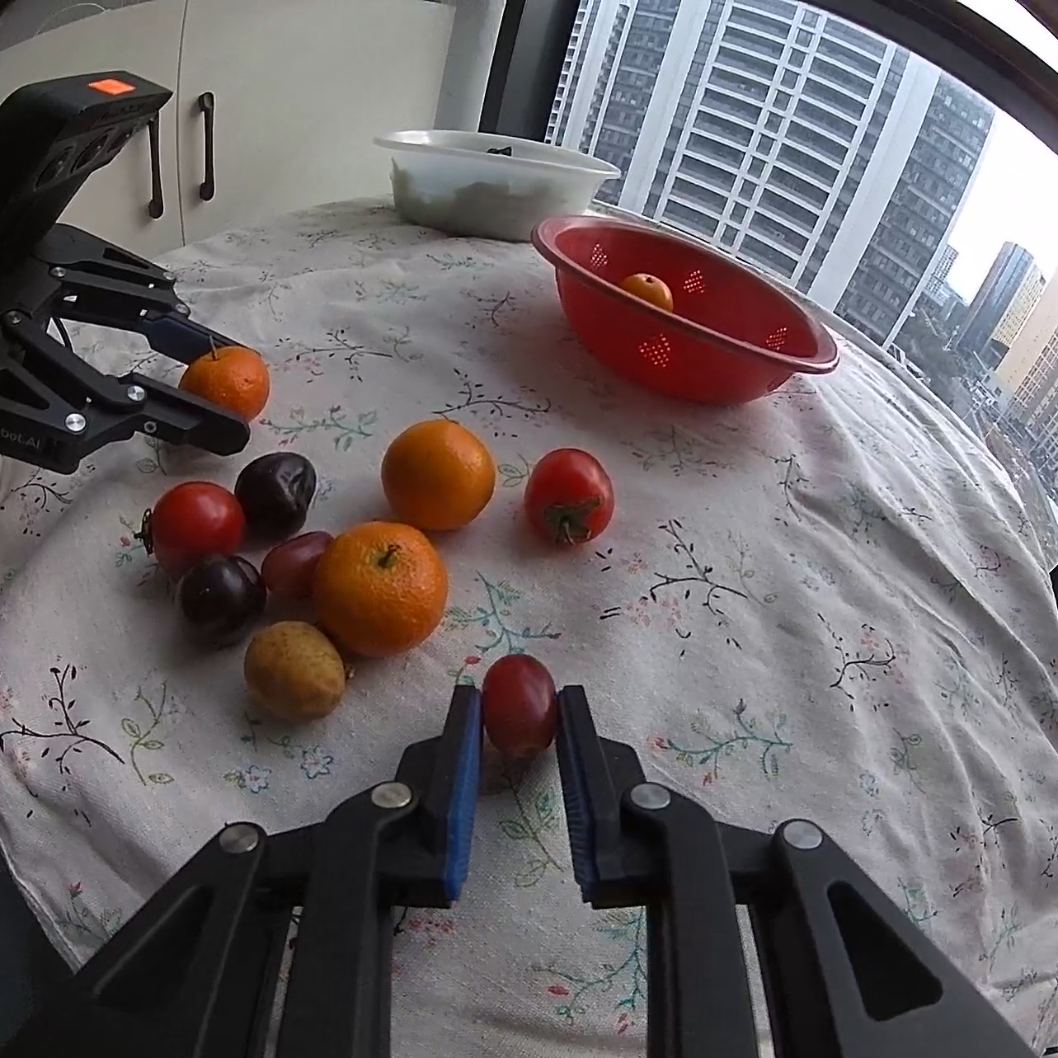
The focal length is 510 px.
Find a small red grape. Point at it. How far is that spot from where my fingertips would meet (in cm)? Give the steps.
Where the fingertips would meet: at (518, 712), depth ≈ 12.9 cm
Small red grape: at (519, 706), depth ≈ 11.1 cm
Forward = object depth - fingertip depth = 11.1 - 12.9 = -1.8 cm
Right of the fingertips ≈ 0.0 cm
Down from the fingertips ≈ -0.6 cm
Distance = √(forward² + right² + down²) = √((-1.8)² + 0.0² + (-0.6)²) = 1.9 cm
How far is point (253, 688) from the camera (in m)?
0.119
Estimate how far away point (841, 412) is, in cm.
31.8
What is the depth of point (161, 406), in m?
0.134
